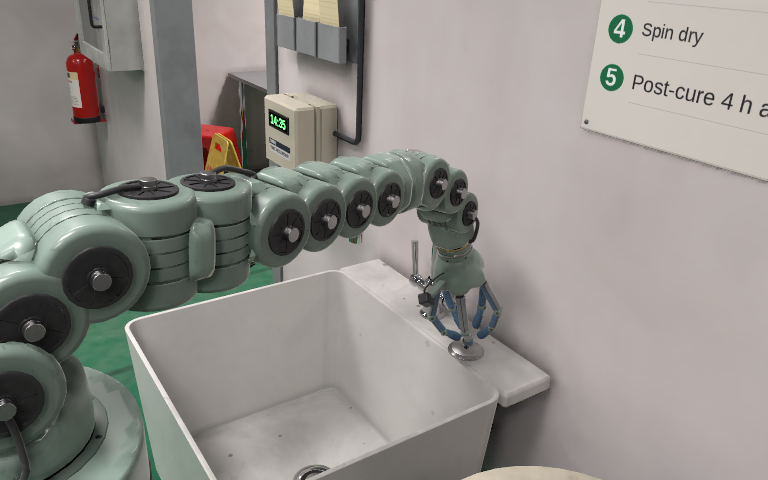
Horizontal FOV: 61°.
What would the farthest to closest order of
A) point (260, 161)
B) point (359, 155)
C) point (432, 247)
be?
point (260, 161), point (359, 155), point (432, 247)

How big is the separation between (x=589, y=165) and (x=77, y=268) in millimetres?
754

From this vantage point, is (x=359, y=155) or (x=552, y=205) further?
(x=359, y=155)

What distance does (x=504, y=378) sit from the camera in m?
1.14

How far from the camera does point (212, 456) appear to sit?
1.37 meters

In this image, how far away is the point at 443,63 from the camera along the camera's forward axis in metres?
1.24

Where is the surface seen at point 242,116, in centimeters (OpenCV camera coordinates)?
(-100.7, -87.9, 464.0)

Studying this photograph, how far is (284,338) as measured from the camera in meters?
1.48

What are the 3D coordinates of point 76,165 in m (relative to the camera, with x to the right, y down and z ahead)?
(-1.989, -0.482, 4.216)

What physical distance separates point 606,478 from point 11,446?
0.92 m

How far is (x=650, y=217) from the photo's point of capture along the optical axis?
93.2cm

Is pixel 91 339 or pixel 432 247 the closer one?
pixel 432 247

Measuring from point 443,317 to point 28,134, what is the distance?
3618 mm

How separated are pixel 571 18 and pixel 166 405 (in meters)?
0.87

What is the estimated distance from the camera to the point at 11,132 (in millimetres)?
3941

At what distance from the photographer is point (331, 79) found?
1.60 m

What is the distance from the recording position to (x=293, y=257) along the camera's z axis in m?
0.69

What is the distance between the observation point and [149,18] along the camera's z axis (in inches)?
109.14

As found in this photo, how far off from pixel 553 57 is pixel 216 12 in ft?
12.56

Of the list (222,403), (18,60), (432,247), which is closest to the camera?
(432,247)

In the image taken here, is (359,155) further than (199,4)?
No

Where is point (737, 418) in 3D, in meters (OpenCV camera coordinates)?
(0.477, 0.241, 0.880)

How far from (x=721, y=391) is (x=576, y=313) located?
0.832 feet
